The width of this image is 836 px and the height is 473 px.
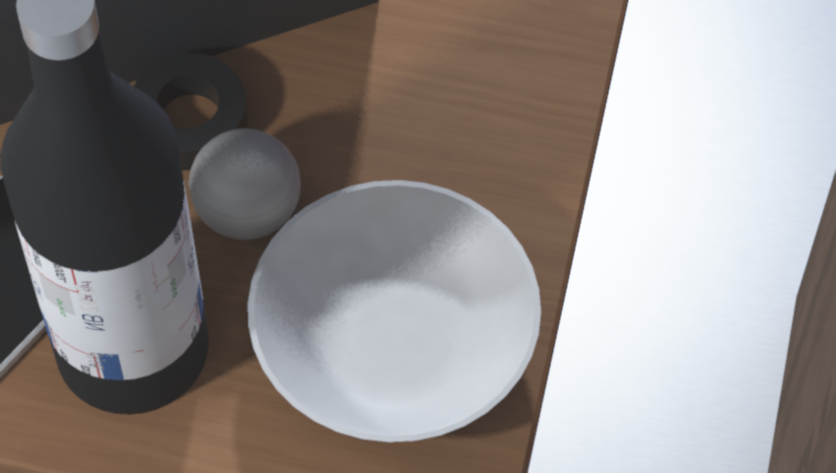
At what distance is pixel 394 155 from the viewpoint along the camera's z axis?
1259 millimetres

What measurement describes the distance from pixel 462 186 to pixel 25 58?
231mm

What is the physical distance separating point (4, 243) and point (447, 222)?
0.730 ft

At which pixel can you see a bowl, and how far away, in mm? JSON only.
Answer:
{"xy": [393, 310], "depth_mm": 1211}

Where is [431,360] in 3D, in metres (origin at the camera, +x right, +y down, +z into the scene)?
(0.007, 0.061, 1.198)

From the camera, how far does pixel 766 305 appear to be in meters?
2.08

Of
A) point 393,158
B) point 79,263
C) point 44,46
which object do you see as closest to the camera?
point 44,46

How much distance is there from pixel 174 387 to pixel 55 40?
11.25 inches

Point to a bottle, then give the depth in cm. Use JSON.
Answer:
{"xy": [103, 220], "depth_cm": 102.2}

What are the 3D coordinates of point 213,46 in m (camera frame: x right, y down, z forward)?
(-0.107, -0.100, 1.280)

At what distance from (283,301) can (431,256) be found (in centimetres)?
7.9

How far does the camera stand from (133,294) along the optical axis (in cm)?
108.1

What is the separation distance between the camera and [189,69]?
1261mm

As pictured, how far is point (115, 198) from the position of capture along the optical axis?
101.8cm

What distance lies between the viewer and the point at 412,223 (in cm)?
122.4

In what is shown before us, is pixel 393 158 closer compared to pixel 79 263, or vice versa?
pixel 79 263

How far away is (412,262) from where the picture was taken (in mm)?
1224

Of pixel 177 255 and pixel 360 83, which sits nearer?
pixel 177 255

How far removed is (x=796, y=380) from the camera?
1.88 meters
